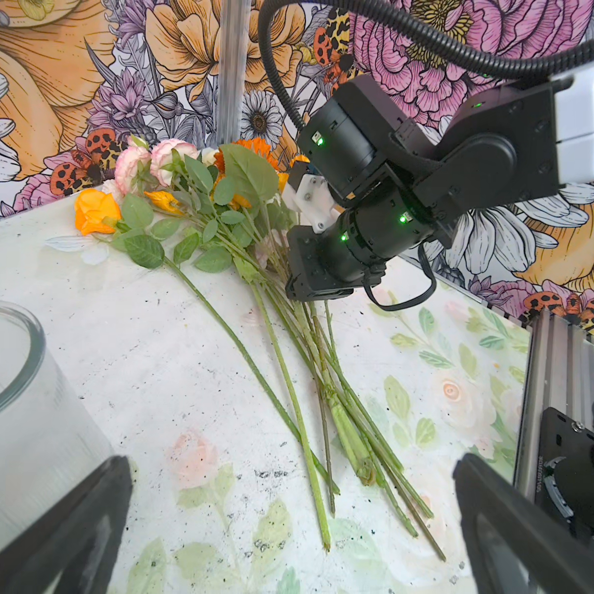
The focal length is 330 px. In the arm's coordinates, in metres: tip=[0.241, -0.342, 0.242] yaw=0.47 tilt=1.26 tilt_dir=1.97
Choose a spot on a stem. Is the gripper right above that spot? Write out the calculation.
Stem: at (304, 436)
Spot straight below the gripper: (235, 581)
Error right in the image ≈ 0.057 m
Error up in the image ≈ 0.109 m
Image right, in the arm's axes = (cos(yaw), sin(yaw)) = (cos(0.47), sin(0.47)) = (0.892, 0.453)
Image up, in the arm's axes = (-sin(yaw), cos(yaw)) = (-0.453, 0.892)
Move = error right · image right + error up · image up = 0.057 · (0.892, 0.453) + 0.109 · (-0.453, 0.892) = (0.001, 0.123) m
Target = tip + move = (0.241, -0.342) + (0.001, 0.123) = (0.242, -0.219) m
Length of the move = √(0.001² + 0.123²) = 0.123 m
Lined up (within 0.02 m)? 0.123 ≥ 0.02, so no
